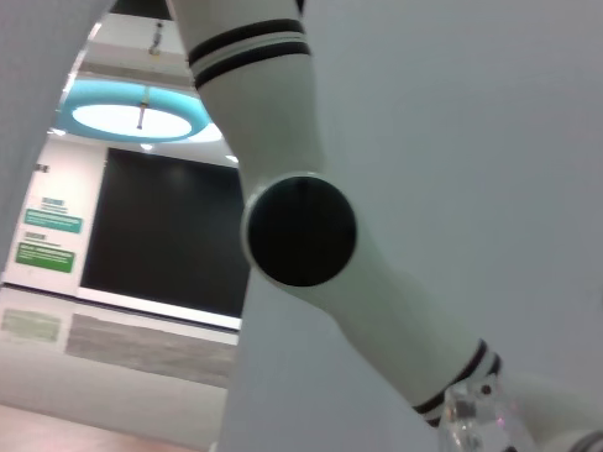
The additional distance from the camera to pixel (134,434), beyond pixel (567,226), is 248 centimetres.
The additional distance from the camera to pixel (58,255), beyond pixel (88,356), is 67 centimetres.
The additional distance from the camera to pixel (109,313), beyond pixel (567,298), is 374 centimetres.
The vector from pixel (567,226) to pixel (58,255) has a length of 419 centimetres.
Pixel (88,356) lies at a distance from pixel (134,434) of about 81 centimetres.
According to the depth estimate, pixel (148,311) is 422 centimetres from the camera.
